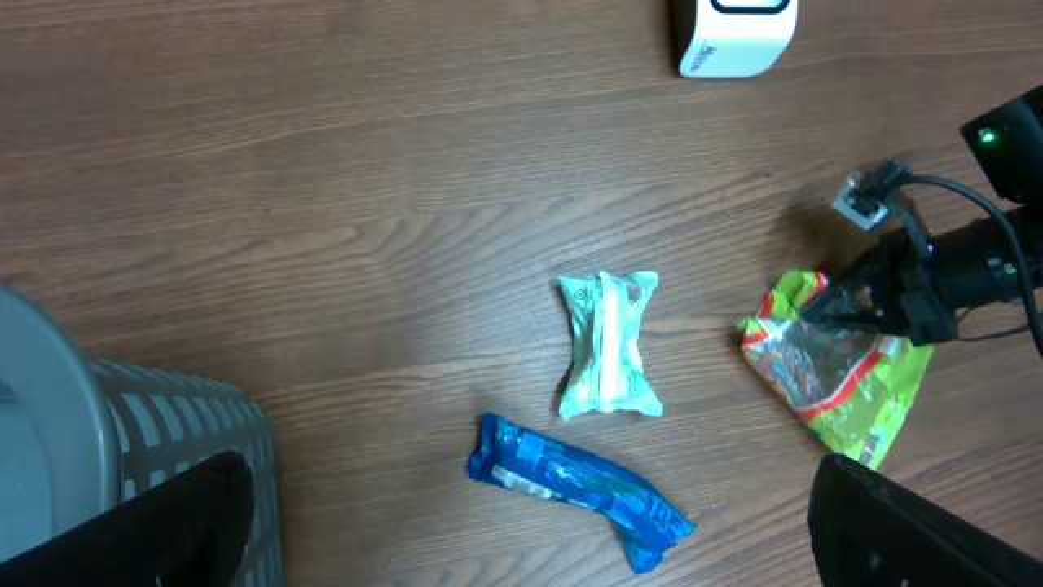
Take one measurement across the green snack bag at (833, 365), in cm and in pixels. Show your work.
Physical size ≈ 14.0 cm
Opposite edges: (756, 315), (905, 413)
Size in the image = √((905 − 756)² + (413 − 315)²) = 178 px
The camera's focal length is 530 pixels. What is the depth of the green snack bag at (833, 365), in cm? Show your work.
Distance = focal length × physical size / size in the image = 530 × 14.0 / 178 = 41.7 cm
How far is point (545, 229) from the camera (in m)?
0.463
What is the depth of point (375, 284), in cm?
44.2
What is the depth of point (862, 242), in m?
0.493
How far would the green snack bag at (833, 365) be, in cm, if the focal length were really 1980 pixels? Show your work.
Distance = focal length × physical size / size in the image = 1980 × 14.0 / 178 = 155.7 cm
